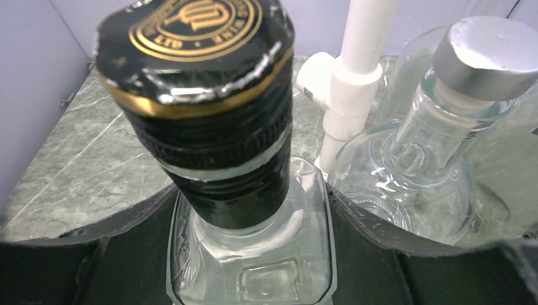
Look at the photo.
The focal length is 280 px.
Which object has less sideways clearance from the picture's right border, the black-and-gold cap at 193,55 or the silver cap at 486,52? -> the silver cap
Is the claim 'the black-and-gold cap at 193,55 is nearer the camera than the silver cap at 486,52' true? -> yes
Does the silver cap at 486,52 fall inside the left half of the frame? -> no
